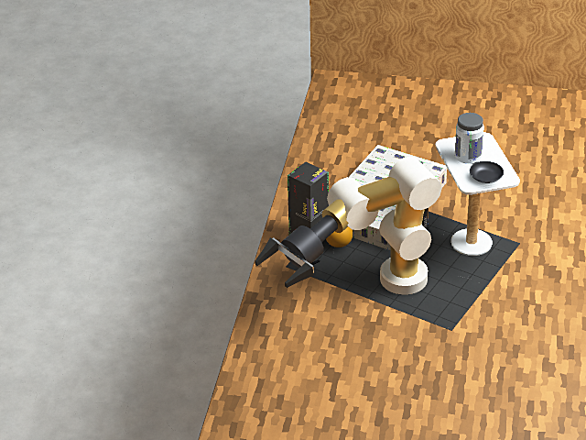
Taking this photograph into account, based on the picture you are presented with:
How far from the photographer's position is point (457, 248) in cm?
358.6

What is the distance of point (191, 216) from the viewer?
4.71 metres

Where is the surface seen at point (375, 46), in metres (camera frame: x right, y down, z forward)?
(0.235, -0.491, 4.169)

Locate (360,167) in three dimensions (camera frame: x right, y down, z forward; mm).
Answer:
(173, -135, 3778)

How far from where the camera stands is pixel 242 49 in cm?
550.1

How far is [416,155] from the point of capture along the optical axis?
390.9cm

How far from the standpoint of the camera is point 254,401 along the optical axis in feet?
10.51

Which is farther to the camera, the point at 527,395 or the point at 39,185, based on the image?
the point at 39,185

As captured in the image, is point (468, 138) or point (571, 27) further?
point (571, 27)

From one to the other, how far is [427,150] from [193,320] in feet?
2.96

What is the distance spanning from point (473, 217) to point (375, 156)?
1.254 ft

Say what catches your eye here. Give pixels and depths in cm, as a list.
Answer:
- box [307,195]: 351.3 cm

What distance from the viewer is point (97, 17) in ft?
18.73

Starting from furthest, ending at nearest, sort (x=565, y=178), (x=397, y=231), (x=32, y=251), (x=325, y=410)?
(x=32, y=251) > (x=565, y=178) > (x=397, y=231) > (x=325, y=410)

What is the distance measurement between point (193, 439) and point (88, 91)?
1776 millimetres

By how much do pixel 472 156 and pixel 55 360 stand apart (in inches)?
57.00

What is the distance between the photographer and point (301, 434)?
312.4cm

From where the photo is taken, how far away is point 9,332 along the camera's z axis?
430.3 cm
